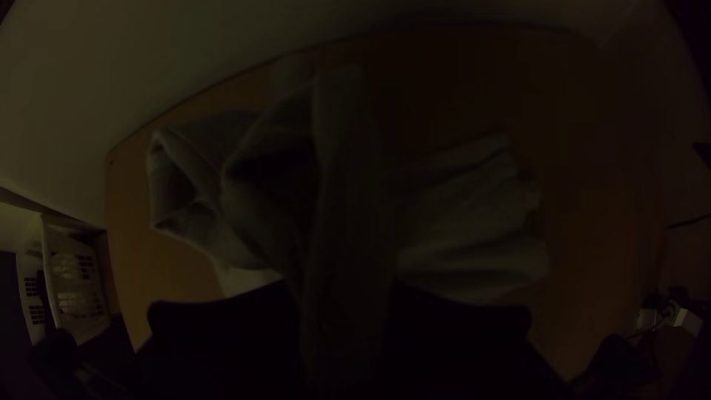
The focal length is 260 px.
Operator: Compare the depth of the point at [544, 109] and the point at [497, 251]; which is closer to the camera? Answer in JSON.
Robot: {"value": "point at [497, 251]"}
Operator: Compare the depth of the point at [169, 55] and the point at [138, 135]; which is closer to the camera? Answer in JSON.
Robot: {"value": "point at [169, 55]"}
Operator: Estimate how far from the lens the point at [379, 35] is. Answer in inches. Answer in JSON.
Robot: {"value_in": 13}
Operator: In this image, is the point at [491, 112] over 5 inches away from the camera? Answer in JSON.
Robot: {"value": true}
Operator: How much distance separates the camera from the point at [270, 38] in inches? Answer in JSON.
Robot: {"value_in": 12}
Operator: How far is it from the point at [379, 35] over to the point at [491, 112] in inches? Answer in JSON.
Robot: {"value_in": 8}
